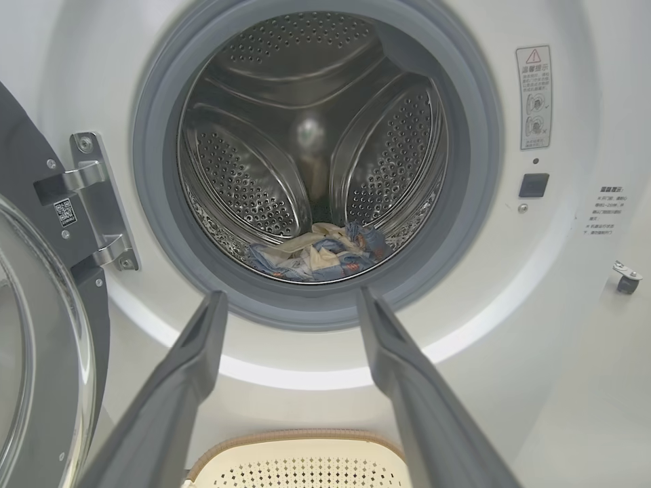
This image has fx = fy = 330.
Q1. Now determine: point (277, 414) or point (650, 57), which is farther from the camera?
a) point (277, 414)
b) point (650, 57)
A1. a)

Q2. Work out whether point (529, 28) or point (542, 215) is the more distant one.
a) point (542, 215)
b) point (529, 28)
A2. a)

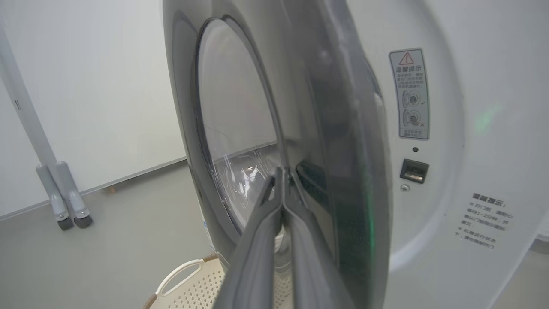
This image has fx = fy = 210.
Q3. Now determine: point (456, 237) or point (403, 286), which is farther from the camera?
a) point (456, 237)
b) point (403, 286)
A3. b)

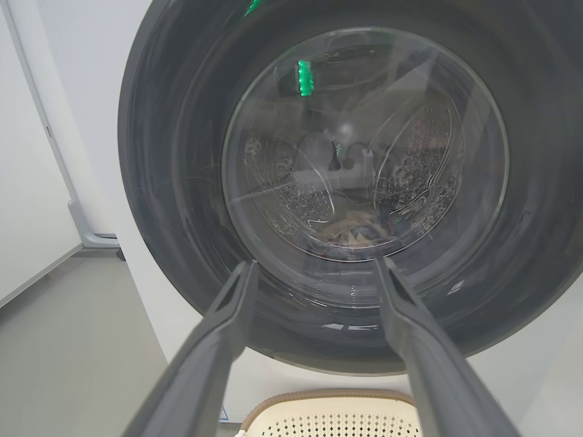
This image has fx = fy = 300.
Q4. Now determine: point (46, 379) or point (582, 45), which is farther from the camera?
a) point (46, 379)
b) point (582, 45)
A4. a)

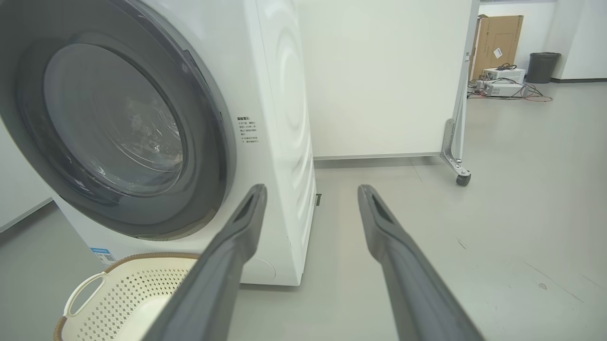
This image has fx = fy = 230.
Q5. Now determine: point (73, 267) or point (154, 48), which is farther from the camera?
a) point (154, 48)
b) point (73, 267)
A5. b)

